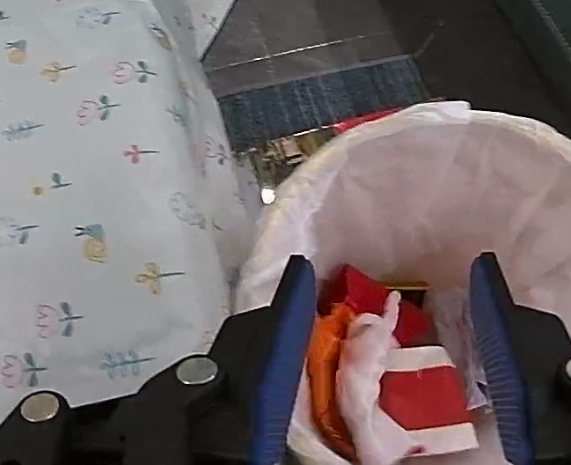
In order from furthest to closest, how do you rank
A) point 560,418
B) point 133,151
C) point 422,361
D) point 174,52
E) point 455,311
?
point 455,311
point 422,361
point 174,52
point 133,151
point 560,418

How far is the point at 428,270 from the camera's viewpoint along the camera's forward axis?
0.471 m

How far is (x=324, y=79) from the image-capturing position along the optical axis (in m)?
0.806

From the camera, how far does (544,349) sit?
0.290 ft

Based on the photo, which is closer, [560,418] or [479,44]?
[560,418]

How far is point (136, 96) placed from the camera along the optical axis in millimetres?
271

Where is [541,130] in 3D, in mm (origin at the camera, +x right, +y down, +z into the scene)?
(159, -60, 306)

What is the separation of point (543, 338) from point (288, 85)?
75.2cm

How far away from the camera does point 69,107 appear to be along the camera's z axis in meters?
0.271

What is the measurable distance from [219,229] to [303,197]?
0.050 metres

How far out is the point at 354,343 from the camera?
385mm

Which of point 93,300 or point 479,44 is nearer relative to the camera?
point 93,300

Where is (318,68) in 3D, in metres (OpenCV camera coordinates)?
(0.049, -0.254, 0.814)

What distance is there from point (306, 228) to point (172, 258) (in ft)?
0.258

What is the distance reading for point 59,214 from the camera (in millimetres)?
248

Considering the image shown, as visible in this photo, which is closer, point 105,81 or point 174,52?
point 105,81

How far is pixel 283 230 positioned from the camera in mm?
280

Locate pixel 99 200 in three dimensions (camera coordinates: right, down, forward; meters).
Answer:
(-0.089, -0.012, 0.249)

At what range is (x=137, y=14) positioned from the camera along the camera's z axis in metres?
0.297

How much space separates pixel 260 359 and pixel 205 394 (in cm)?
1.4

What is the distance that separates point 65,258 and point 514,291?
0.339 m

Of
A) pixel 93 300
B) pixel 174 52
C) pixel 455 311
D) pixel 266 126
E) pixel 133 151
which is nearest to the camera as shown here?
pixel 93 300

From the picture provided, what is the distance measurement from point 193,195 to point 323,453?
0.450 feet
